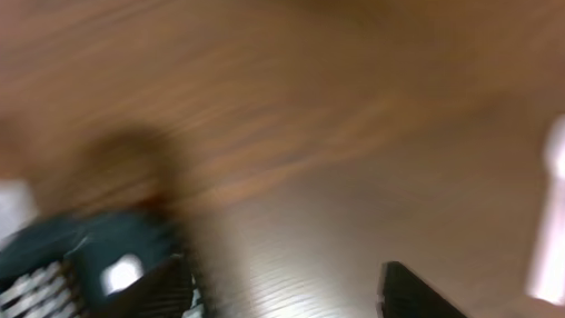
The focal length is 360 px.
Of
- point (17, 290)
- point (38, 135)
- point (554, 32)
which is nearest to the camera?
point (17, 290)

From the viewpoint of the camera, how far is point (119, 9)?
1.087 feet

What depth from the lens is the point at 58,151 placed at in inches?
13.40

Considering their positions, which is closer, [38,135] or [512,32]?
[512,32]

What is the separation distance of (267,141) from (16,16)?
27.0 centimetres

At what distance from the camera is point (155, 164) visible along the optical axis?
13.12 inches

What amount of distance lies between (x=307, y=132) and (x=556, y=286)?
0.824ft

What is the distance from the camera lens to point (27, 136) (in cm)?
34.2

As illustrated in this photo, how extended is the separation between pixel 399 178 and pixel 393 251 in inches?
2.56

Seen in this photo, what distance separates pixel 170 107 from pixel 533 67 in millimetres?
319

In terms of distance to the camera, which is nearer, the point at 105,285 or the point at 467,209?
the point at 467,209

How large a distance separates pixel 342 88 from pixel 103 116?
0.221 meters

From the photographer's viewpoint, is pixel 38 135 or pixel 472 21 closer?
pixel 472 21

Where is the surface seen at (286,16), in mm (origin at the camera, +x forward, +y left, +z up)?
(320, -4, 128)

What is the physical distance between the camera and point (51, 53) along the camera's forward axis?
33.8 cm

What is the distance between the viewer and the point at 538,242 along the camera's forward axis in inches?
12.12

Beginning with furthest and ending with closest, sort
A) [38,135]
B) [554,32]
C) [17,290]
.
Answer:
[38,135] → [554,32] → [17,290]

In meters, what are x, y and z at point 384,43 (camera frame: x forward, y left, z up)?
(0.314, -0.089, 0.101)

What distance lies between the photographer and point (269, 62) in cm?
32.2

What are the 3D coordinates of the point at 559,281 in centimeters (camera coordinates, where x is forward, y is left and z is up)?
(30.7, -23.8, -10.5)

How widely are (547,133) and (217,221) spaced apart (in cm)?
29.8

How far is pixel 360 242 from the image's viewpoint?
320mm

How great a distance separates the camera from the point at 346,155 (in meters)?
0.319
